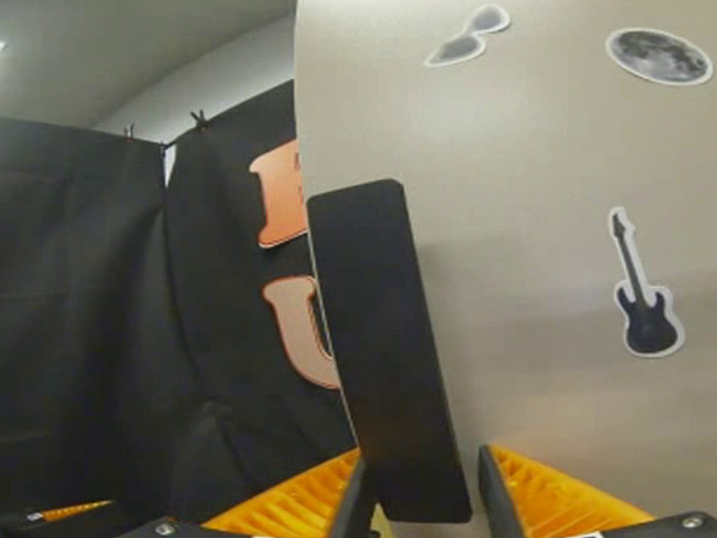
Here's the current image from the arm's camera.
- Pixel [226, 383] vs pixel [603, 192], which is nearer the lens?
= pixel [603, 192]
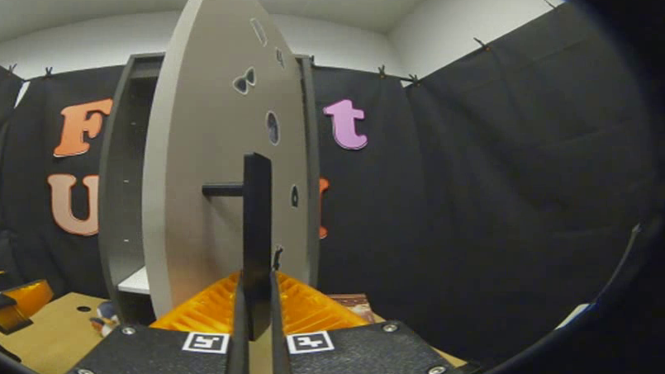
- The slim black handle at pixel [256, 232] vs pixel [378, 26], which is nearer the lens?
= slim black handle at pixel [256, 232]
